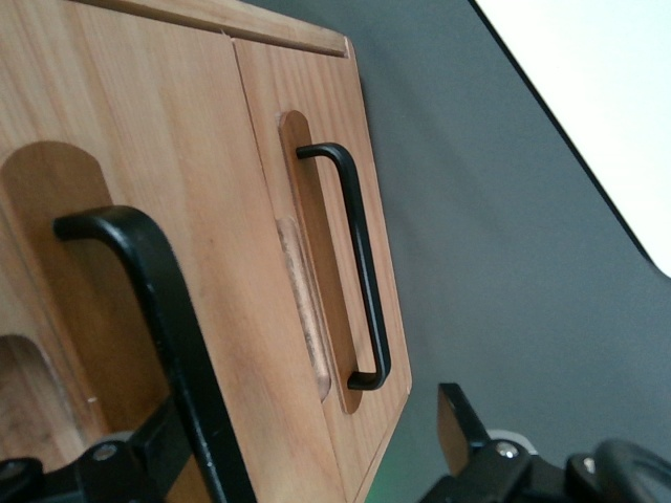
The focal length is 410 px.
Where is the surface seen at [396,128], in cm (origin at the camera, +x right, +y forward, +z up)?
(4.8, 34.4, 10.5)

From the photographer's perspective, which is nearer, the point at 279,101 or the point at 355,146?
the point at 279,101

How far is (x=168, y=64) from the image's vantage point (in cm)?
16.0

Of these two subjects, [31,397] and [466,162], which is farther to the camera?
[466,162]

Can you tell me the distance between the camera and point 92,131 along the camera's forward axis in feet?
0.425

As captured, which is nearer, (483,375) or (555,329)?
(555,329)

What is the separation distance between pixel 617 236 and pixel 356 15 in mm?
266

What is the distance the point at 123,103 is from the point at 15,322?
0.260 feet

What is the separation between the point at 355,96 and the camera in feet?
1.088

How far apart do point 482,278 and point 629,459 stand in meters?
0.274

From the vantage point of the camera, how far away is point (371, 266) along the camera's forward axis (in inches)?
9.92

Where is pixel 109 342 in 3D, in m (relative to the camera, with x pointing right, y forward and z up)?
(-0.073, 0.127, -0.029)

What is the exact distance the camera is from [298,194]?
239 mm

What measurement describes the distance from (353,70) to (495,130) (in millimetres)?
124

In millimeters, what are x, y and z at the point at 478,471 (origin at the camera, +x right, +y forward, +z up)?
(30, 87, -48)

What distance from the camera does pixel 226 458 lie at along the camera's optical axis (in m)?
0.127

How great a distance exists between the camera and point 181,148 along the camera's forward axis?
0.163 m

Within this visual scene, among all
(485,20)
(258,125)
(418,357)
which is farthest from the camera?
(418,357)

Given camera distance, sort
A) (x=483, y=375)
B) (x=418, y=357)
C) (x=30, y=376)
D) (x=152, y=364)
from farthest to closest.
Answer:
1. (x=418, y=357)
2. (x=483, y=375)
3. (x=152, y=364)
4. (x=30, y=376)

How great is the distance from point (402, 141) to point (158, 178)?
238mm

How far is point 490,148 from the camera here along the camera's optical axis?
31.7cm

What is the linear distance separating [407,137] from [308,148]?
0.132 metres

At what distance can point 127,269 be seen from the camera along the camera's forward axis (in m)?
0.106
